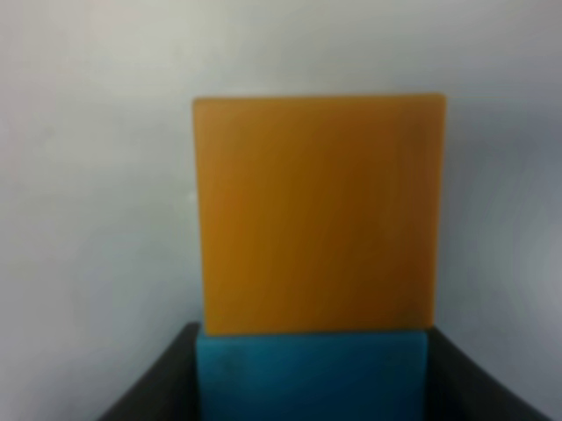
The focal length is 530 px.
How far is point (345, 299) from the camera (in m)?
0.102
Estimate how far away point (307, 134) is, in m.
0.093
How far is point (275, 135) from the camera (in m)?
0.093
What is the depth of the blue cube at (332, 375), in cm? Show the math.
Real size ≈ 4.5 cm
Edge pixels: (197, 375), (425, 375)
Apparent size = 425 - 197 = 228 px
Distance = focal length * real size / apparent size = 530 * 4.5 / 228 = 10.5 cm
